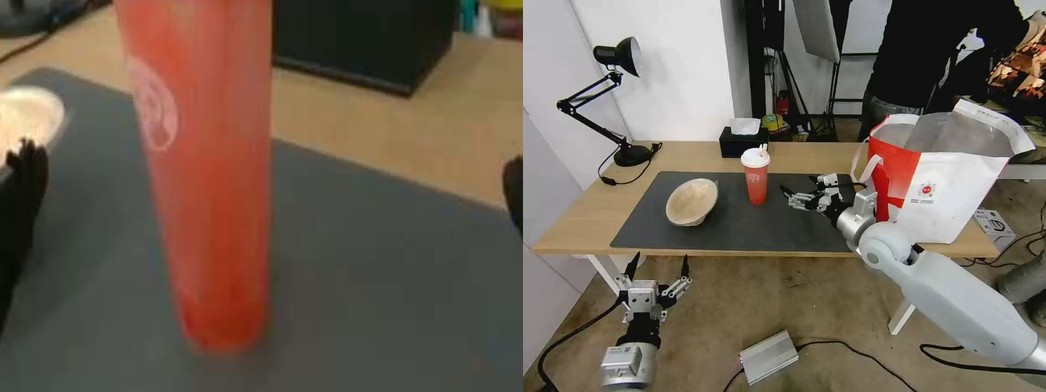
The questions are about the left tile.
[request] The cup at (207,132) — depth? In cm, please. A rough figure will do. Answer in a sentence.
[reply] From the viewpoint of this photo, the cup at (207,132) is 25 cm away.
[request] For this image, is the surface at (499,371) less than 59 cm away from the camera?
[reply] Yes
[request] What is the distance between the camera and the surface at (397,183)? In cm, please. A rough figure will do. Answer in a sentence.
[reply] The z-distance from the camera to the surface at (397,183) is 43 cm.
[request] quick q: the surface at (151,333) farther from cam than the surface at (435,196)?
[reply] No
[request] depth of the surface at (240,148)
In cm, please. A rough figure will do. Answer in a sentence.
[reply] The camera depth at the surface at (240,148) is 27 cm.
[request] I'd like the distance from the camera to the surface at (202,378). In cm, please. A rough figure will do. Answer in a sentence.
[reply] The surface at (202,378) appears at a camera distance of 31 cm.
